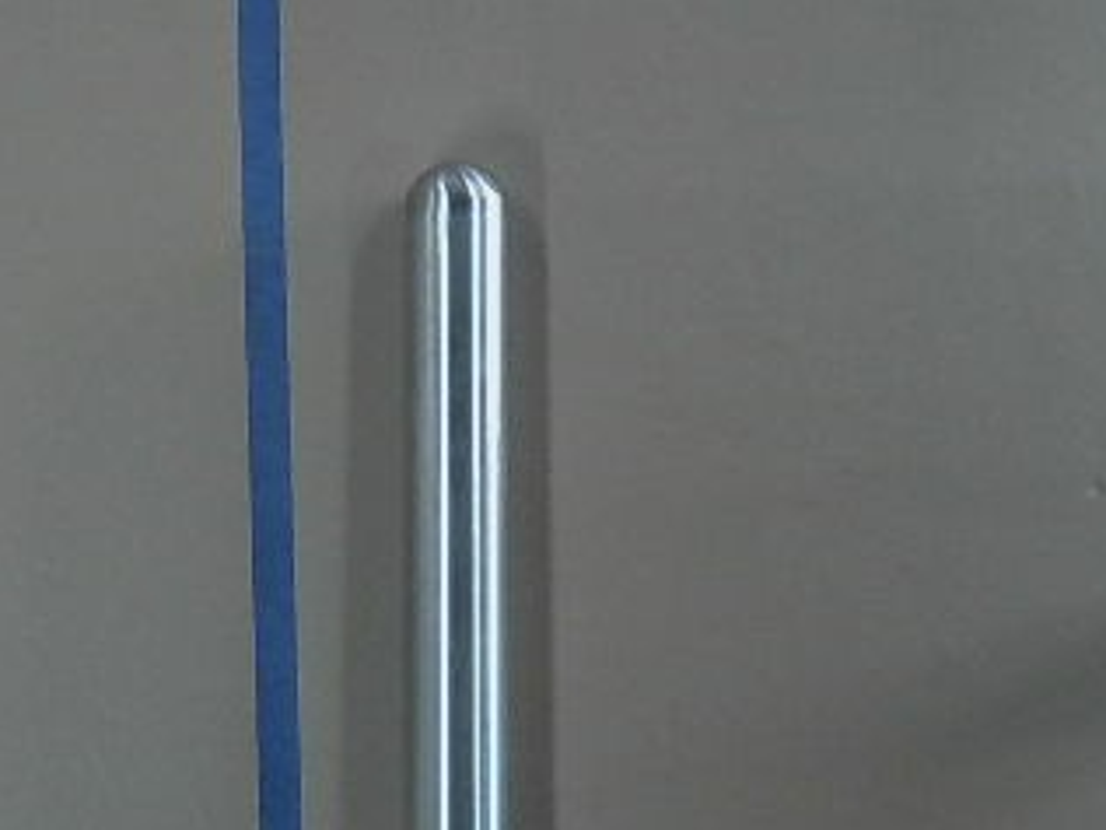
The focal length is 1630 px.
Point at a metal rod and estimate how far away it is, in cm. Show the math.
Pixel: (456, 204)
Edges: (414, 549), (505, 549)
Apparent size = 505 − 414 = 91 px
Real size ≈ 2.1 cm
Distance from the camera = focal length × real size ÷ apparent size = 1630 × 2.1 ÷ 91 = 37.6 cm
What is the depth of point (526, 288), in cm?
39.1
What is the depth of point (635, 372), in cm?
39.4
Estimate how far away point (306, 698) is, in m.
0.38
